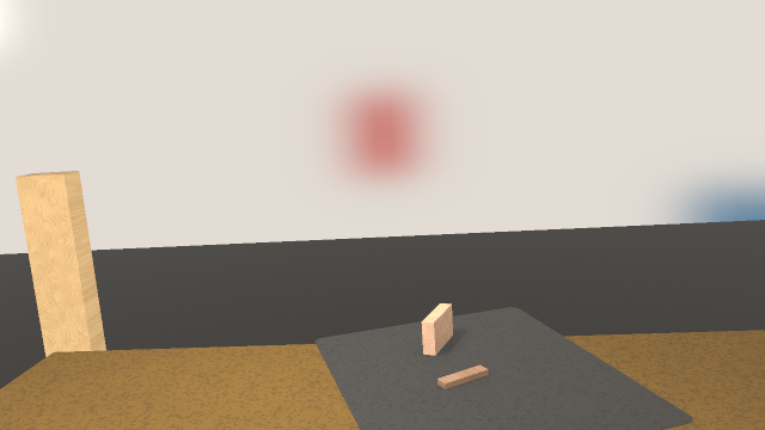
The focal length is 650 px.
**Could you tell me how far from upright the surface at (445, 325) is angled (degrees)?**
About 0 deg.

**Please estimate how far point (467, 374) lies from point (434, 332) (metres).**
About 0.102 m.

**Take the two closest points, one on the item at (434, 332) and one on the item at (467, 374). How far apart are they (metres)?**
About 0.082 m.

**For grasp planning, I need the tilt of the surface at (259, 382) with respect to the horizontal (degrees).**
About 0 deg.

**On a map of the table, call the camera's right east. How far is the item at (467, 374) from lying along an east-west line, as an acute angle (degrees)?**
About 30 deg.

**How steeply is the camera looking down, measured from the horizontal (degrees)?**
About 11 deg.

